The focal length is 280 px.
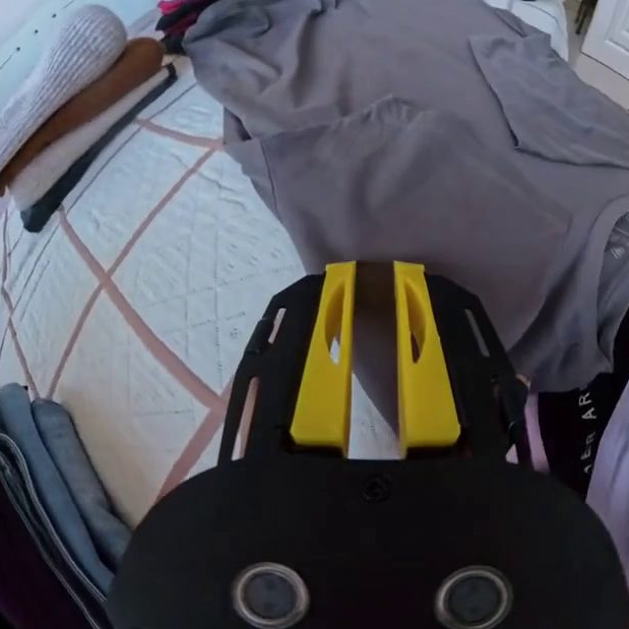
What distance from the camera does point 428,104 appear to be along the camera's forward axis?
21.9 cm

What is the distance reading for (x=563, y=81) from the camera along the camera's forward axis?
0.639 ft

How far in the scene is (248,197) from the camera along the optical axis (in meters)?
0.244

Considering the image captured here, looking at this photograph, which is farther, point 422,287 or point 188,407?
point 188,407

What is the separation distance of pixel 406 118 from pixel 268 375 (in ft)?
0.825

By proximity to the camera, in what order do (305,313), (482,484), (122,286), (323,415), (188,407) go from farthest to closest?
(122,286) > (188,407) > (305,313) > (323,415) > (482,484)

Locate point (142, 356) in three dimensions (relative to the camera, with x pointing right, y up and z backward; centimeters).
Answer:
(-15.0, -4.0, -22.8)

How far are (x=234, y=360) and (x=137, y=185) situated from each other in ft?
0.901

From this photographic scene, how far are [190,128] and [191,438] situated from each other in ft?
1.185

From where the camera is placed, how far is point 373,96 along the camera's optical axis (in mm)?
237

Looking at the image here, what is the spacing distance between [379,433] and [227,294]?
15.0 centimetres

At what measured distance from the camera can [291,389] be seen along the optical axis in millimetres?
78

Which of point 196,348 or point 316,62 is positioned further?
point 316,62

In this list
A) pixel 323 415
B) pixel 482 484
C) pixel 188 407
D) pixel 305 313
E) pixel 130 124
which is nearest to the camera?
pixel 482 484

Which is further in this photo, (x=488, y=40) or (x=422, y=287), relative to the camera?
(x=488, y=40)

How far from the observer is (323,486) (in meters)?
0.053

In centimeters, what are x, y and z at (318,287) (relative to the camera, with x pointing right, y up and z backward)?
(0.1, 1.0, -10.9)

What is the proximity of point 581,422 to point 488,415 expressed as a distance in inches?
10.02

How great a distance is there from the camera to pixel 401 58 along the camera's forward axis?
251 millimetres

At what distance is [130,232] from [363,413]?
0.303m

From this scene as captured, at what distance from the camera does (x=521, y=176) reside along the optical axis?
0.190 m

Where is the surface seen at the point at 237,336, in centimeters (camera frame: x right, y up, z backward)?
(-5.7, -1.7, -20.9)

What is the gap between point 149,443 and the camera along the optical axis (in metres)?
0.205
